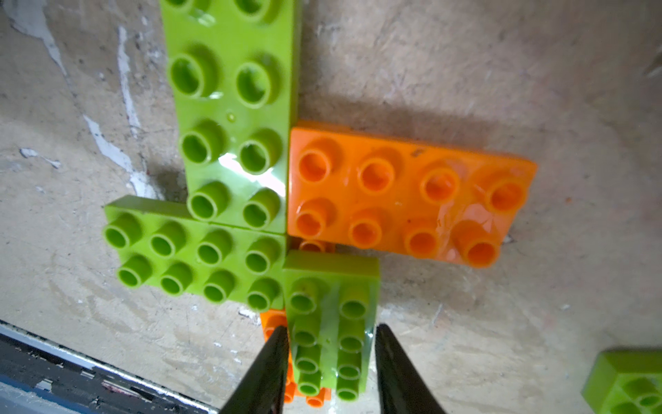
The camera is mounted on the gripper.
Q: Does the end effector have to travel left to line up with the orange plate near column 426, row 201?
A: Nope
Q: Does the end effector have to travel left to line up with the green brick near column 233, row 42?
A: Yep
Q: Are my finger tips less than 7 centimetres off from the lime brick near column 329, row 283?
A: Yep
Q: To aim straight at the orange plate near column 426, row 201, how far up or down in the tool frame should the gripper travel, in centimeters? Answer in a sentence.
A: It's 6.0 centimetres up.
Q: Based on the hand-eye camera, up or down to aim at the green brick near column 233, row 42? Tell me briefly.
A: Up, in the camera frame.
Q: In this picture, how far from the camera is the orange plate near column 426, row 201, in centimeters? Tell me briefly.
A: Depth: 6.4 centimetres.
